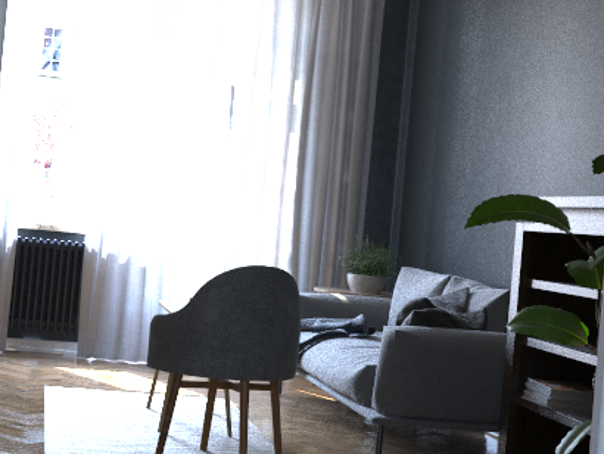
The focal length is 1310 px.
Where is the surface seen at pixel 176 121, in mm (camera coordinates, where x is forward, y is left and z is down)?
(8479, 823, -688)

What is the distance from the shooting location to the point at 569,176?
19.8 ft

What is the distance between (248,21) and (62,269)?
2.04m

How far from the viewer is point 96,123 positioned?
839 cm

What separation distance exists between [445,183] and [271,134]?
1.31 metres

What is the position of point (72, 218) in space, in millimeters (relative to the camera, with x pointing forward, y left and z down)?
(8716, 1542, -54)

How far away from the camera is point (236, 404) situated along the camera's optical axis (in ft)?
22.9

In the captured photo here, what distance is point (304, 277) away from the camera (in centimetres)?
867

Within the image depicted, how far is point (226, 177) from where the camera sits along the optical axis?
8.54 meters

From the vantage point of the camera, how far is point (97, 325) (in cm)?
840

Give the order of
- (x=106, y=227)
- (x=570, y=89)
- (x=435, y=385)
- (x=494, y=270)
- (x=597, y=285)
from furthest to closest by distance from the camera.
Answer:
(x=106, y=227)
(x=494, y=270)
(x=570, y=89)
(x=435, y=385)
(x=597, y=285)

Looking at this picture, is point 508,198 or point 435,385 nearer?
point 508,198

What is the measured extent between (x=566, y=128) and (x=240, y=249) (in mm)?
2963

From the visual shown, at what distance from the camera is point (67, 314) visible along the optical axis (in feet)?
28.0

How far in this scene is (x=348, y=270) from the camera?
7.94 meters

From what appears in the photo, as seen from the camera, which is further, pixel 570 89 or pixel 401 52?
pixel 401 52

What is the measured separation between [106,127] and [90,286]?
1035 mm

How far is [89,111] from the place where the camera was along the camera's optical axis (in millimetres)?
8754

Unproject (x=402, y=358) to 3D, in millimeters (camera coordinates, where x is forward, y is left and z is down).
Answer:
(5427, -411, 540)

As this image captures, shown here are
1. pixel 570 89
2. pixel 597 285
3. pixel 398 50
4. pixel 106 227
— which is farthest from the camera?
pixel 398 50

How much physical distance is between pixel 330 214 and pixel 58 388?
251 cm

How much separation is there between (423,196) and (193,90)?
5.38ft

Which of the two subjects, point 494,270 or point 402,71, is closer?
point 494,270
